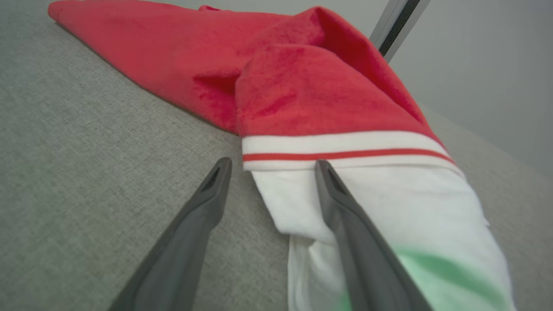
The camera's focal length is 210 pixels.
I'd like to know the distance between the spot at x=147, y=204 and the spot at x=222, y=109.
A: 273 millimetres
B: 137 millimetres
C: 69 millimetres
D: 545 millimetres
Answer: C
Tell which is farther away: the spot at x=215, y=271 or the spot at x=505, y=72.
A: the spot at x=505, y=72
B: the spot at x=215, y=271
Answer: A
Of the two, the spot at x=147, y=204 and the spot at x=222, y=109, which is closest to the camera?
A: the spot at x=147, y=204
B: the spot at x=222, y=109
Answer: A
